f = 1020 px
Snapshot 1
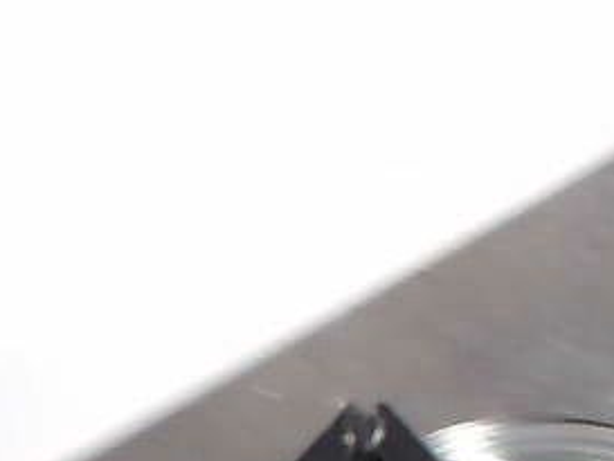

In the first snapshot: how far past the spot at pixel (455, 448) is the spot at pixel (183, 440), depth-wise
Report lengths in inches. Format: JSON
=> {"answer_in": 11.6}
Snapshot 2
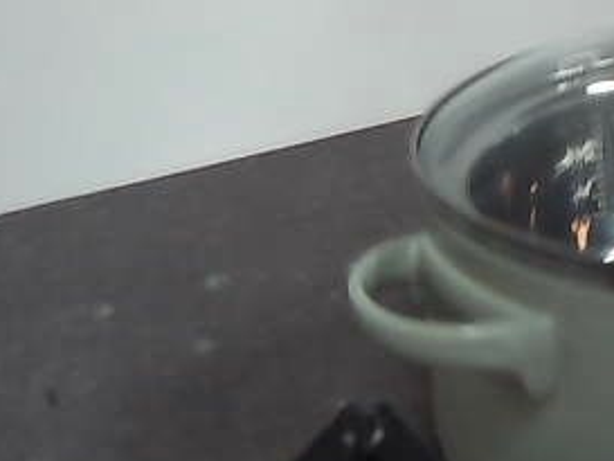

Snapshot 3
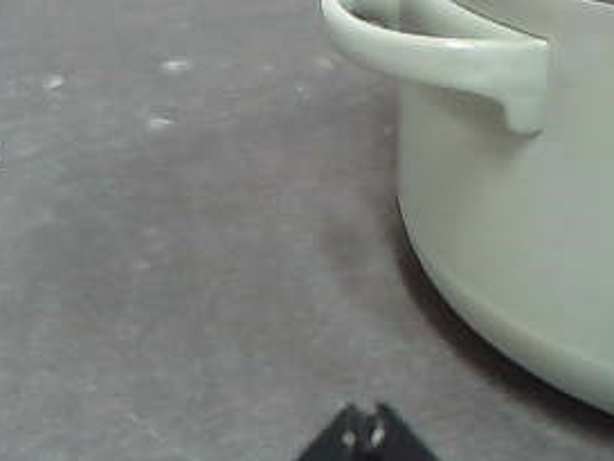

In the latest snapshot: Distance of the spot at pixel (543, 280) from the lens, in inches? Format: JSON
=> {"answer_in": 10.6}
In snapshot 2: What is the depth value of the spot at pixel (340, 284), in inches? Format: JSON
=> {"answer_in": 22.3}
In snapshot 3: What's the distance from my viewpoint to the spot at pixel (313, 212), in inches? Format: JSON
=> {"answer_in": 16.3}
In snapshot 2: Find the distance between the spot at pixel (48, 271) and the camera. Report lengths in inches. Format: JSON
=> {"answer_in": 25.7}
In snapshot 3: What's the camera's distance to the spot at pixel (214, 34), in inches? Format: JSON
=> {"answer_in": 23.4}
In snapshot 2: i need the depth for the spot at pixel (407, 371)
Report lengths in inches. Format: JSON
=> {"answer_in": 18.7}
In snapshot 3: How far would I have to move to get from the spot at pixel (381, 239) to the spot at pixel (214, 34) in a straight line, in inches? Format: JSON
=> {"answer_in": 9.7}
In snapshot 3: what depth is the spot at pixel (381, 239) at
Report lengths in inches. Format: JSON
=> {"answer_in": 15.5}
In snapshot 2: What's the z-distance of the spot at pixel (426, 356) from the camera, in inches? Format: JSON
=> {"answer_in": 10.7}
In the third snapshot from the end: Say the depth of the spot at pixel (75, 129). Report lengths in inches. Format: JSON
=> {"answer_in": 29.9}
